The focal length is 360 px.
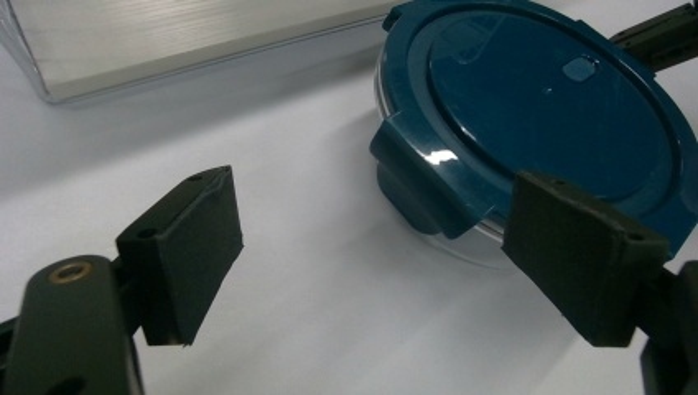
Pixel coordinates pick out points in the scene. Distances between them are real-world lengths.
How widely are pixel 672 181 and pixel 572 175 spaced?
0.059 m

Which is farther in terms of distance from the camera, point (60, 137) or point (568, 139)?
point (60, 137)

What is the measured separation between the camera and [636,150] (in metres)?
0.153

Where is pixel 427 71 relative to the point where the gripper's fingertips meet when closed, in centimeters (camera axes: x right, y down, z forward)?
(2.8, -4.9, 4.2)

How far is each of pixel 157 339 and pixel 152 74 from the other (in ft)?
0.570

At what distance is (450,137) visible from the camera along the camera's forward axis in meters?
0.136

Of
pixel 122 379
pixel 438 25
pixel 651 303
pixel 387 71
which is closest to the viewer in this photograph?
pixel 122 379

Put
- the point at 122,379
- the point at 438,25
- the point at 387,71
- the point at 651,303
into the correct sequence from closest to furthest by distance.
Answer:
the point at 122,379, the point at 651,303, the point at 387,71, the point at 438,25

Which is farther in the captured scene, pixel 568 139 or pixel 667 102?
pixel 667 102

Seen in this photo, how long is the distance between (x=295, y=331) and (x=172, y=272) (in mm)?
93

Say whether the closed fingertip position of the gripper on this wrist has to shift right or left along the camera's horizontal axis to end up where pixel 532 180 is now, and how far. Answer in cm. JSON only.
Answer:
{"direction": "right", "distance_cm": 4.3}

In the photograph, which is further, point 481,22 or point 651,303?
point 481,22

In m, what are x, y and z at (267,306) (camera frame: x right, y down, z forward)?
(-0.036, 0.048, 0.156)

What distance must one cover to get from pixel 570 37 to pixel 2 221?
0.281 metres

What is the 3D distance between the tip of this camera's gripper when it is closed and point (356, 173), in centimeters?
9.5

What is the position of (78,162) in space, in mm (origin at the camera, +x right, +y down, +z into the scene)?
(-131, -17, 171)

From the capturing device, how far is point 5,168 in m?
0.162

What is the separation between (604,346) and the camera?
7.6 cm

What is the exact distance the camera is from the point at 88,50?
189mm

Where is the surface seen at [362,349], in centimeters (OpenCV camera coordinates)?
(0.6, 6.6, 15.5)

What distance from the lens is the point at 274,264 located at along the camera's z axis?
0.167m

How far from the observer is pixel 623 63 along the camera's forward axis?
18.0 centimetres

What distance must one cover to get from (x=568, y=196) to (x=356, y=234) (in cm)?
11.3

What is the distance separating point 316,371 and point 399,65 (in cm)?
13.2

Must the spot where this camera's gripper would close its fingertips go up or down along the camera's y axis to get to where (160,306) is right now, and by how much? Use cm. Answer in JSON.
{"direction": "down", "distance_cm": 2.7}

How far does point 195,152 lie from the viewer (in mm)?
187

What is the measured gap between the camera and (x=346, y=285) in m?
0.169
